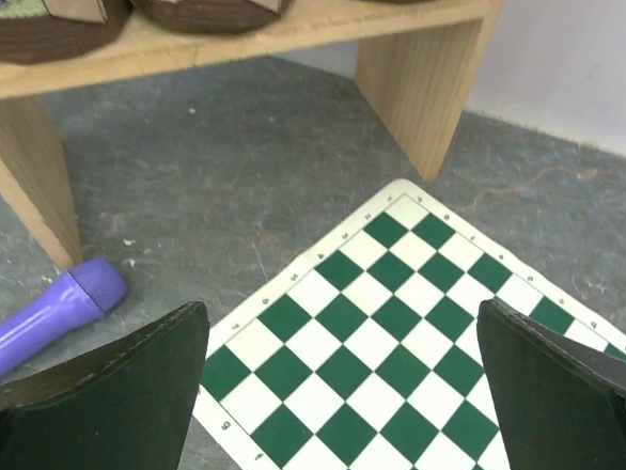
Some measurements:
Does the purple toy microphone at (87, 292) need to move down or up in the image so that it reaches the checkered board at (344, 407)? down
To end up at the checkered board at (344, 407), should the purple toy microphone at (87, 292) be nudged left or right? right
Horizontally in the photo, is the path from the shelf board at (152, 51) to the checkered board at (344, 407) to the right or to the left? right
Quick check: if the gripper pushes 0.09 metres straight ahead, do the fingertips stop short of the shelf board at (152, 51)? Yes.
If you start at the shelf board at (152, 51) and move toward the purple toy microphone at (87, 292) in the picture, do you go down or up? down
